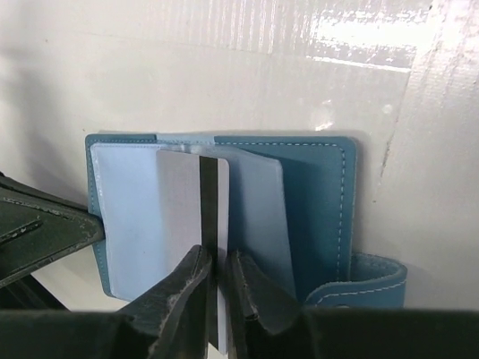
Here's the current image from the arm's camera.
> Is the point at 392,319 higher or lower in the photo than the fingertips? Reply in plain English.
The point at 392,319 is lower in the photo.
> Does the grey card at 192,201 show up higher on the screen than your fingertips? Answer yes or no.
Yes.
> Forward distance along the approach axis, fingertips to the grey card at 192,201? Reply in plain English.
Projected onto the approach axis, the distance from the fingertips to the grey card at 192,201 comes to 19 millimetres.
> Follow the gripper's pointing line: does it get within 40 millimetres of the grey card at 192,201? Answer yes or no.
Yes.
